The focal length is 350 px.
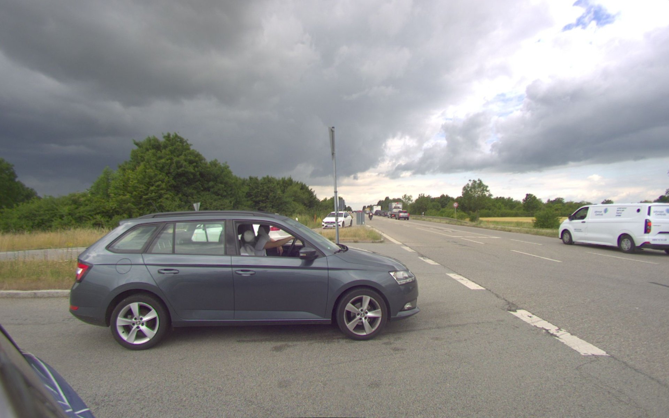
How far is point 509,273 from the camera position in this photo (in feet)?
27.1

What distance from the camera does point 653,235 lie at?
12.4 metres

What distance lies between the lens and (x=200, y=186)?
36.2 meters

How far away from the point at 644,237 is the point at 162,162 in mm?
34657

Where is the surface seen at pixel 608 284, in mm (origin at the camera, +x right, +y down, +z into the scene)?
(5774, 1531, 7178)

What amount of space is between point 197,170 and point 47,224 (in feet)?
42.8

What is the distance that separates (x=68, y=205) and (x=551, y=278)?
34.0 metres

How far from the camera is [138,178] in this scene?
31.1m

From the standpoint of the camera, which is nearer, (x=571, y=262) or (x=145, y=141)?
(x=571, y=262)

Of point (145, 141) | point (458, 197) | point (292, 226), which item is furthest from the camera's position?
point (458, 197)

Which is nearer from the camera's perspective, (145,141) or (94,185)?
(94,185)

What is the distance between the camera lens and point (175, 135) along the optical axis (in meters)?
36.3

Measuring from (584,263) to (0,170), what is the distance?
41.7 metres

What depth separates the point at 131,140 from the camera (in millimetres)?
36633

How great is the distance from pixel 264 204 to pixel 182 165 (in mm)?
11963

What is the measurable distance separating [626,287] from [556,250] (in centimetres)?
769

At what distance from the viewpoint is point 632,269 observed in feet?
30.2

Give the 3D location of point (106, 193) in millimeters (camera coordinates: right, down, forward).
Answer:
(-19598, -1251, 30542)

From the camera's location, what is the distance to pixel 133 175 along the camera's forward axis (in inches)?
1275

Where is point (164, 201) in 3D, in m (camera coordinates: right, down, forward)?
(-15.00, -0.52, 31.72)

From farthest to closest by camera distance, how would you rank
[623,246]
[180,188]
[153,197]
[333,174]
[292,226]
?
[180,188] > [153,197] > [623,246] > [333,174] > [292,226]

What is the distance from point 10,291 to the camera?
6.13 meters

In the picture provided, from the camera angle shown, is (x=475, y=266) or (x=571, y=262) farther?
(x=571, y=262)
